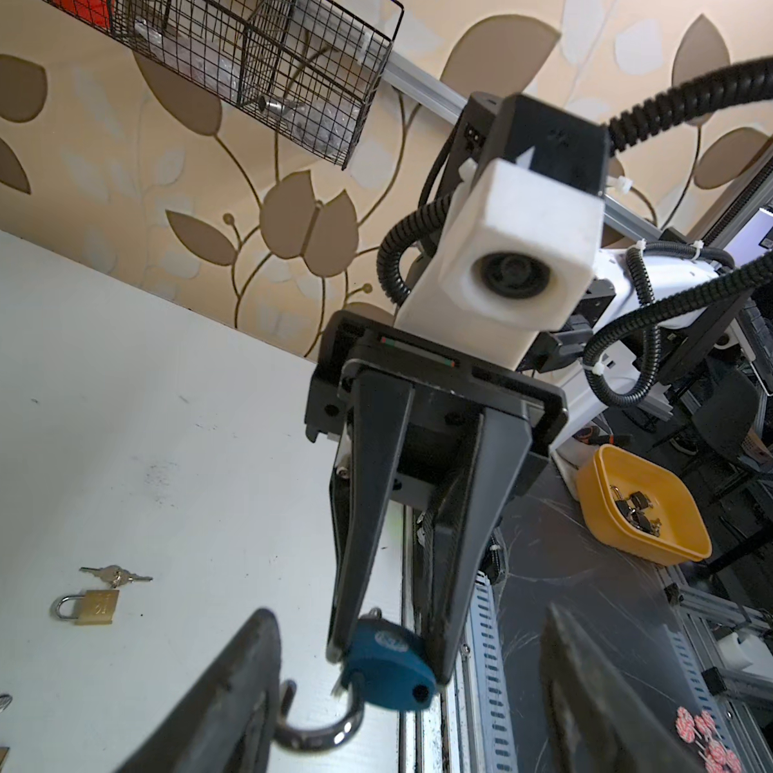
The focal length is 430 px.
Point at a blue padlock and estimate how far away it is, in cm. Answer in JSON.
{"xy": [386, 656], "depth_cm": 11.1}
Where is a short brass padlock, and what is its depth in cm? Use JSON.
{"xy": [98, 602], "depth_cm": 36.1}
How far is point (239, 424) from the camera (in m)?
0.562
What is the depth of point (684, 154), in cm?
61.1
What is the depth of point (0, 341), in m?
0.485
